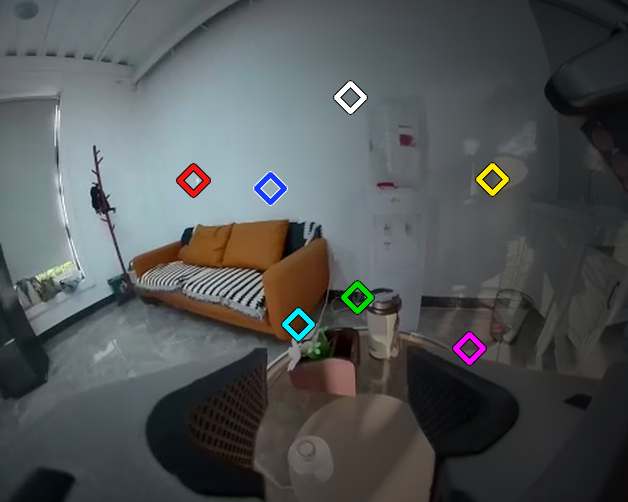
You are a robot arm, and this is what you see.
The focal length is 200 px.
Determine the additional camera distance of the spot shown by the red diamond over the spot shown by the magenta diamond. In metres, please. 0.92
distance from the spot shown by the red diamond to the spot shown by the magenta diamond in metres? 2.64
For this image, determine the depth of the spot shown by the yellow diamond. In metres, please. 0.93
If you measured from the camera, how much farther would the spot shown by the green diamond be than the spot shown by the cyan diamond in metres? 0.43
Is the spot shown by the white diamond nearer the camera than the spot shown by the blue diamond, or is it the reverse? spot shown by the white diamond
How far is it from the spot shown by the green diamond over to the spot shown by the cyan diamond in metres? 0.61
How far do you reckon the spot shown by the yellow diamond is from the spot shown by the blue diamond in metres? 1.56
